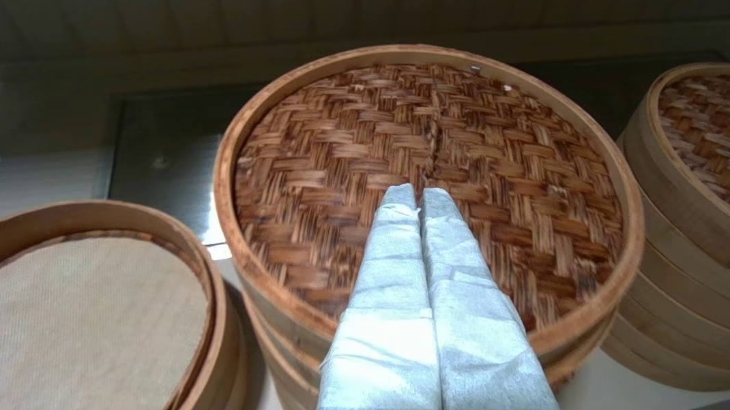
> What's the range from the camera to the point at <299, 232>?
roughly 24.9 centimetres
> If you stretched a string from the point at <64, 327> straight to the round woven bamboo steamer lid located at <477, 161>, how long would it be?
roughly 38.0 centimetres
